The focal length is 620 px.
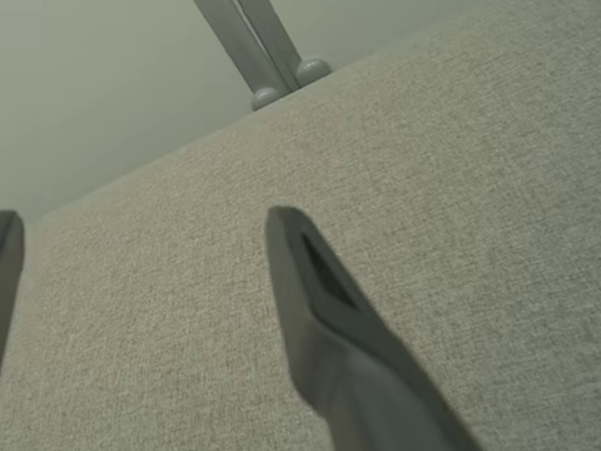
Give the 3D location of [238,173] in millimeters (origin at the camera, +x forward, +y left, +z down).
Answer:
(387, 37, -32)

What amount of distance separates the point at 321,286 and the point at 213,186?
0.979 ft

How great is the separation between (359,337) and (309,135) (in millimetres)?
304

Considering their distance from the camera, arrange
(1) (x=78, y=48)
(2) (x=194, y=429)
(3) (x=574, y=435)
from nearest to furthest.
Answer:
(3) (x=574, y=435) → (2) (x=194, y=429) → (1) (x=78, y=48)

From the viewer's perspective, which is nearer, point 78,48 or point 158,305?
point 158,305

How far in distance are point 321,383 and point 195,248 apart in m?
0.263

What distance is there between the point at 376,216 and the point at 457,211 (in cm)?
3.5

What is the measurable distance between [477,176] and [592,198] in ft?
0.153

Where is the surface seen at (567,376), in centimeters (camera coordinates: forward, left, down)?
(22.4, -8.1, 4.6)

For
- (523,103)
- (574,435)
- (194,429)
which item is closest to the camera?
(574,435)

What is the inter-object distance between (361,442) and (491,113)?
0.273 m

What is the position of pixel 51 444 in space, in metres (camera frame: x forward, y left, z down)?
(0.286, 0.118, 0.108)

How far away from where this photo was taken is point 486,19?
0.402 m

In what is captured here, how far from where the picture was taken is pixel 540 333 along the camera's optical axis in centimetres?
23.7

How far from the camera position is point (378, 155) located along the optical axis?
339 mm

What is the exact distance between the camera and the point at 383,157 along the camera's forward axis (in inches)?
13.21

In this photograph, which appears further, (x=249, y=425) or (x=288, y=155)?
(x=288, y=155)

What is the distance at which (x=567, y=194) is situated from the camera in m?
0.273

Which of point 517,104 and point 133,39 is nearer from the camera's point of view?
point 517,104

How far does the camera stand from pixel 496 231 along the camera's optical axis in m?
0.273

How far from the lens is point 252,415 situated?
257 mm

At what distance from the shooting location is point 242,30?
670 mm

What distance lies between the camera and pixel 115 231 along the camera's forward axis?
0.402 m
